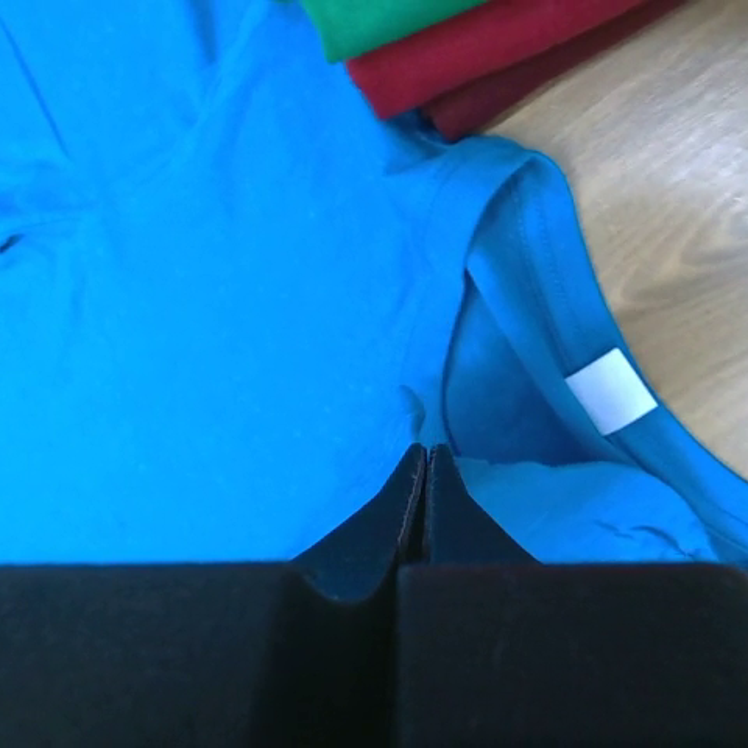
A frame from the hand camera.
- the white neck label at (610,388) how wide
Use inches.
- Roughly 0.8 inches.
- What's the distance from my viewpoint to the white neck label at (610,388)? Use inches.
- The camera is 8.6 inches from the white neck label at (610,388).
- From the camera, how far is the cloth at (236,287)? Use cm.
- Its depth is about 26.6 centimetres.
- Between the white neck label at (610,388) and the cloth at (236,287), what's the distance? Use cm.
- It comes to 16.4 centimetres.
